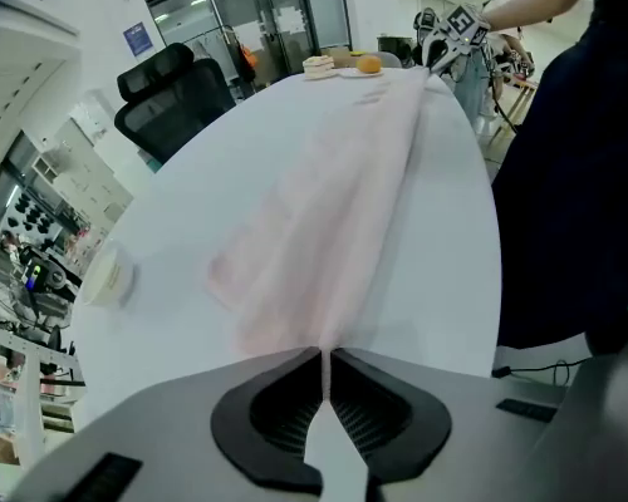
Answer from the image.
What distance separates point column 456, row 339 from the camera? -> approximately 110 mm
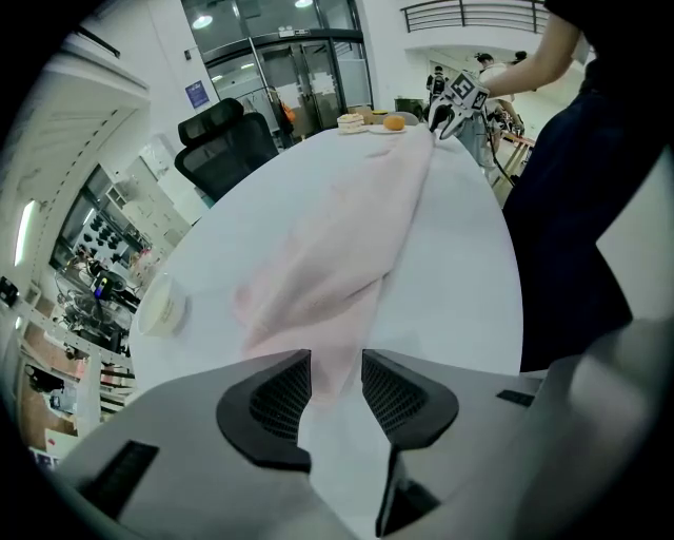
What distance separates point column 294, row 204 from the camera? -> approximately 279 mm
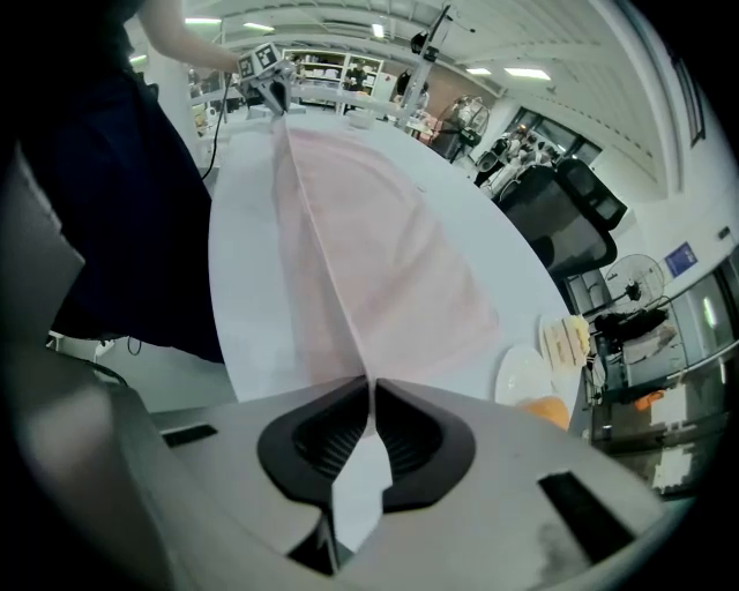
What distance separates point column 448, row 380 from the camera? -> approximately 165 mm
